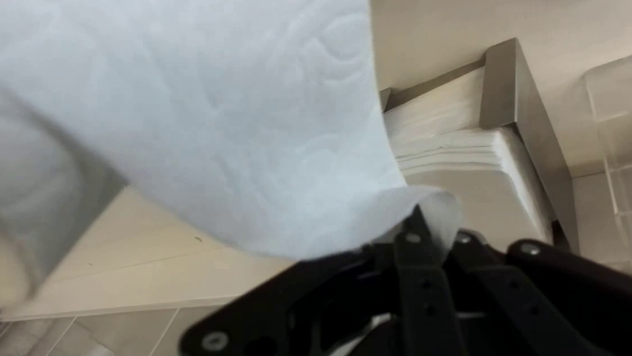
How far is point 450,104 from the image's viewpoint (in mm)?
327

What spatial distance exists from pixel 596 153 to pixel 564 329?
1.193 ft

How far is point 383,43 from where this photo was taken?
362 millimetres

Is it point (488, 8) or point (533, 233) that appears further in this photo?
point (488, 8)

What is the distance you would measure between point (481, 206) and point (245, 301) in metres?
0.225

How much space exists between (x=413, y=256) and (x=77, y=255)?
104.2cm

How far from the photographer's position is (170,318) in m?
0.683

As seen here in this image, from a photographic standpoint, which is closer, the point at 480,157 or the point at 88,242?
the point at 480,157

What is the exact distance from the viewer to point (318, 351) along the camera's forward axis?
0.110 metres

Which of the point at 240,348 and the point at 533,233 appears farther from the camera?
the point at 533,233

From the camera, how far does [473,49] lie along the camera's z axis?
1.113 feet

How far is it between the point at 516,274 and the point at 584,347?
29 millimetres

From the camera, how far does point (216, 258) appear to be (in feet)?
2.350

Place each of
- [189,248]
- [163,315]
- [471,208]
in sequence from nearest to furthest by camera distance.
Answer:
[471,208] → [163,315] → [189,248]

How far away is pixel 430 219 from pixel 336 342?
0.180 feet

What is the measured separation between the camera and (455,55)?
349 mm

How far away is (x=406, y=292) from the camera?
9.3 centimetres

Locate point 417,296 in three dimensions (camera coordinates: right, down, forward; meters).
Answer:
(0.023, 0.027, 0.092)

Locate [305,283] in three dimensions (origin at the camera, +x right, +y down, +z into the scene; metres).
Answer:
(-0.003, 0.027, 0.105)

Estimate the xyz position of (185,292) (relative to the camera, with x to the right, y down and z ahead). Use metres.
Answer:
(-0.217, 0.191, 0.705)

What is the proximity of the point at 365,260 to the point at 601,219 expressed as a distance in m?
0.338

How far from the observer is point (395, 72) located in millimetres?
378

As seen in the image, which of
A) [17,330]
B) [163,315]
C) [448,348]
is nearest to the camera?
[448,348]
